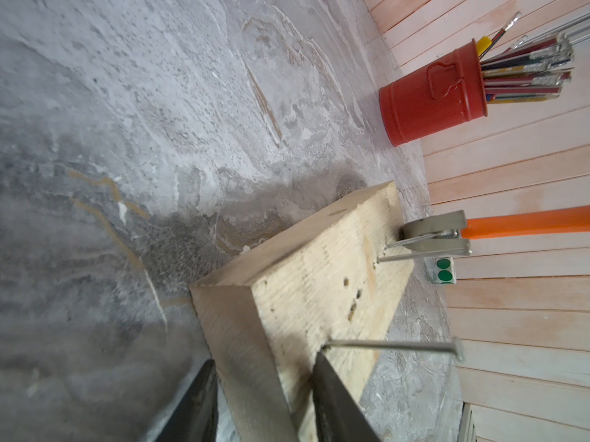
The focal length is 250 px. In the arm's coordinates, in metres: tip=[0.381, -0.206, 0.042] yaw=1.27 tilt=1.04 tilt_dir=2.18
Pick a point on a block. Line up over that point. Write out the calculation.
Block: pixel (320, 267)
Going straight down, the gripper lands at: (265, 366)
Gap right in the image ≈ 0.020 m
Gap up in the image ≈ 0.036 m
Image right, in the arm's axes = (cos(yaw), sin(yaw)) = (cos(1.27), sin(1.27)) = (0.296, 0.955)
Image up, in the arm's axes = (-sin(yaw), cos(yaw)) = (-0.955, 0.296)
Move = gap right × image right + gap up × image up = 0.020 × (0.296, 0.955) + 0.036 × (-0.955, 0.296) = (-0.028, 0.030) m
New position = tip + move = (0.381, -0.206) + (-0.028, 0.030) = (0.353, -0.176) m
Length of the move = √((-0.028)² + 0.030²) = 0.041 m
Lined up already (within 0.02 m)? 0.041 ≥ 0.02, so no
